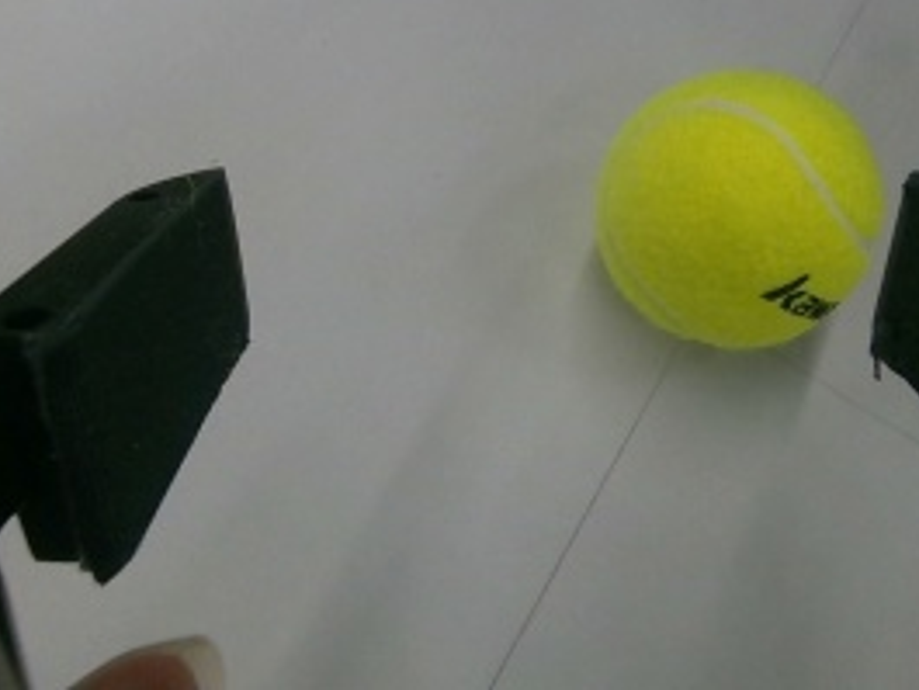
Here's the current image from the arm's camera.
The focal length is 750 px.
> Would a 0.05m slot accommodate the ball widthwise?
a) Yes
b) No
b)
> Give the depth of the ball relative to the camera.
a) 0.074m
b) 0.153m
b)
